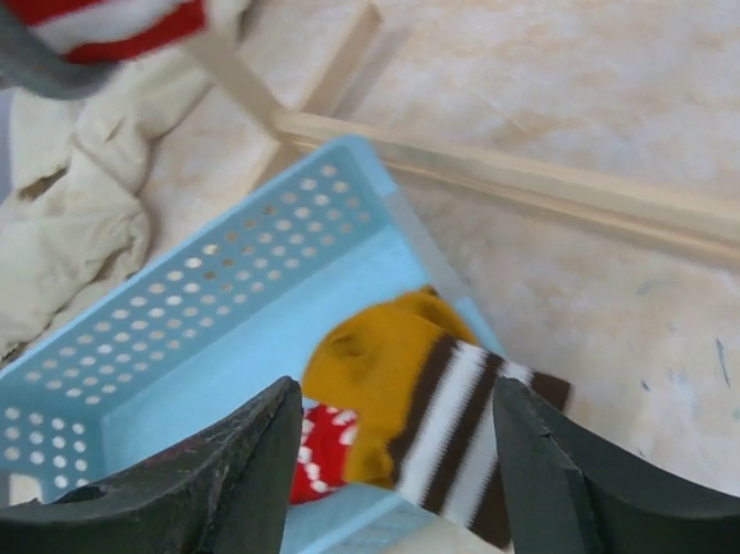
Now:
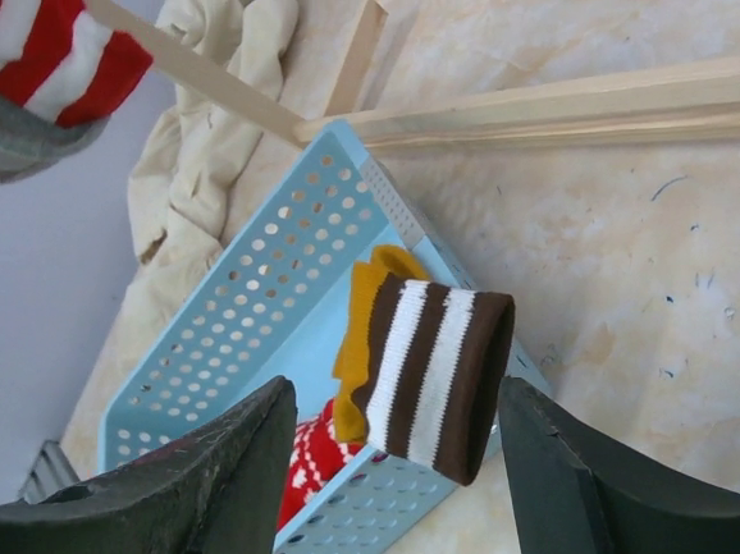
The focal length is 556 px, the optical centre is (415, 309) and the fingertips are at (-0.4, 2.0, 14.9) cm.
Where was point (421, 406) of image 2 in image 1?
[464, 469]
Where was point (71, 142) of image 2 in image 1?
[82, 84]
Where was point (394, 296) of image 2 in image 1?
[446, 355]
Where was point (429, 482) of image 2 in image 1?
[411, 522]
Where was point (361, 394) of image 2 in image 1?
[397, 445]
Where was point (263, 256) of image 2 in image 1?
[230, 249]
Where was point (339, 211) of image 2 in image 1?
[322, 221]
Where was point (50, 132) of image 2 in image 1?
[54, 63]
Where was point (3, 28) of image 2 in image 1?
out of view
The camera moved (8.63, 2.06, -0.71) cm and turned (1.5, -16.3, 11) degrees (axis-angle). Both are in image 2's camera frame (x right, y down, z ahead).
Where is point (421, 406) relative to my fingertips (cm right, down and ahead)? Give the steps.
In image 1: (464, 469)
Lens distortion: small
With the camera's turn undone = (464, 469) rotated by (-1.5, 16.3, -11) degrees = (667, 469)
Disparity in x = 667 − 421 = 246 px
Pixels from centre = 667 − 415 = 252 px
Depth = (focal length × move right − pixels from centre × move ahead) / disparity = (556 × 8.63 − 252 × (-0.71)) / 246 = (4798.28 − (-178.92)) / 246 = 4977.2 / 246 = 20.2 cm
Right of the camera = (x − centre x) × depth / focal length = (421 − 415) × 20.2 / 556 = 0.2 cm
Down from the camera = (y − centre y) × depth / focal length = (406 − 309) × 20.2 / 556 = 3.5 cm
Offset = (right, down, depth) − fingertips = (0.2, 3.5, 20.2) − (-0.4, 2.0, 14.9) = (0.6, 1.5, 5.3) cm
Is that point where the fingertips would close? no
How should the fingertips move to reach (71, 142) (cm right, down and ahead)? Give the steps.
In image 1: (82, 84)
Lens distortion: small
With the camera's turn undone = (82, 84) rotated by (-1.5, 16.3, -11) degrees = (242, 171)
Disparity in x = 242 − 71 = 171 px
Pixels from centre = 242 − 415 = -173 px
Depth = (focal length × move right − pixels from centre × move ahead) / disparity = (556 × 8.63 − (-173) × (-0.71)) / 171 = (4798.28 − 122.83) / 171 = 4675.45 / 171 = 27.3 cm
Right of the camera ≈ -17.1 cm
Down from the camera ≈ -8.3 cm
Offset = (right, down, depth) − fingertips = (-17.1, -8.3, 27.3) − (-0.4, 2.0, 14.9) = (-16.7, -10.3, 12.4) cm
Is that point where the fingertips would close? no
